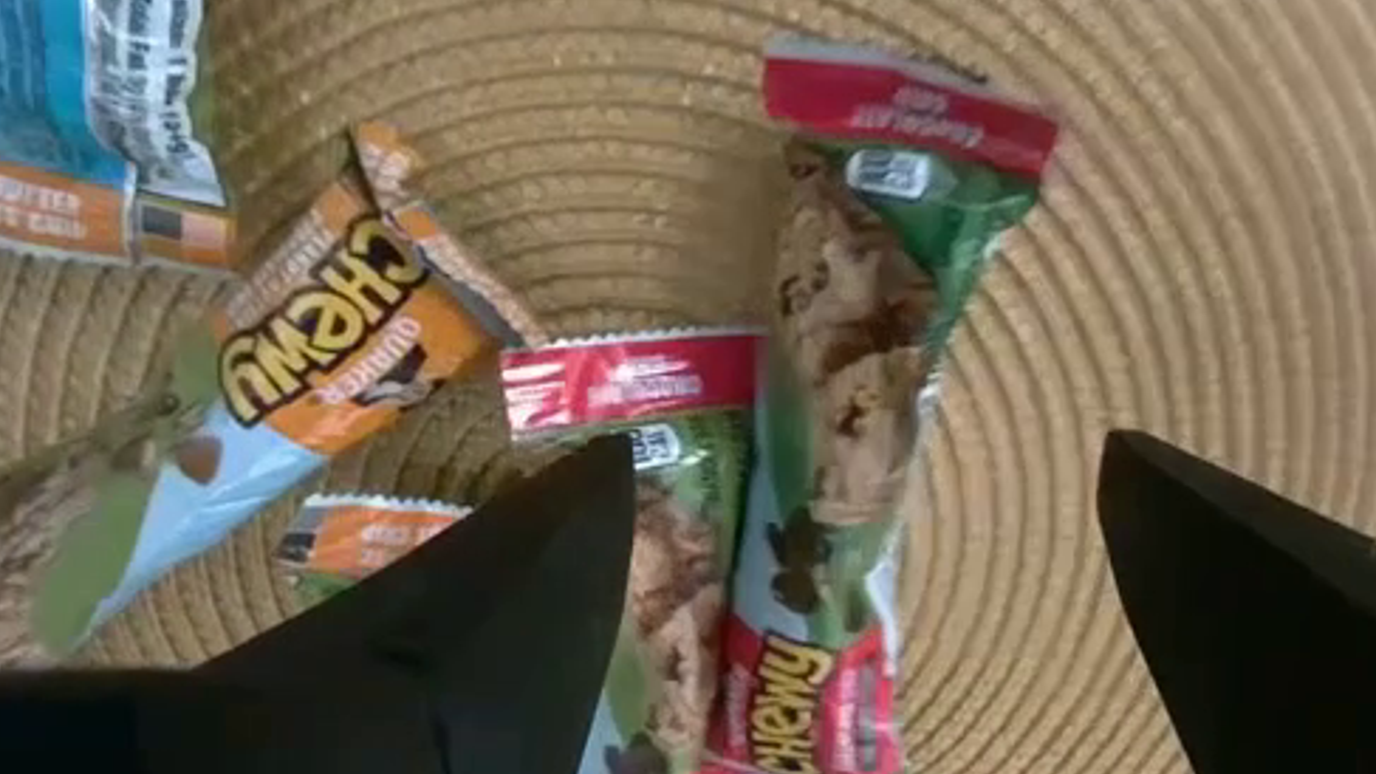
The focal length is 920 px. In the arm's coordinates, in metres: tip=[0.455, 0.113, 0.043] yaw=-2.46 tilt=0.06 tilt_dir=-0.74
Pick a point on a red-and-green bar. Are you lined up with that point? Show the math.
Red-and-green bar: at (860, 337)
Going straight down, the gripper lands at: (856, 382)
Error right in the image ~ 0.001 m
Error up in the image ~ 0.007 m
Image right, in the arm's axes = (cos(yaw), sin(yaw)) = (cos(-2.46), sin(-2.46)) = (-0.777, -0.630)
Image up, in the arm's axes = (-sin(yaw), cos(yaw)) = (0.630, -0.777)
Move = error right * image right + error up * image up = 0.001 * (-0.777, -0.630) + 0.007 * (0.630, -0.777) = (0.004, -0.006) m
Goal = tip + move = (0.455, 0.113) + (0.004, -0.006) = (0.459, 0.107) m
Distance to move = sqrt(0.004**2 + (-0.006)**2) = 0.007 m
Lined up (within 0.02 m)? 0.007 < 0.02, so yes
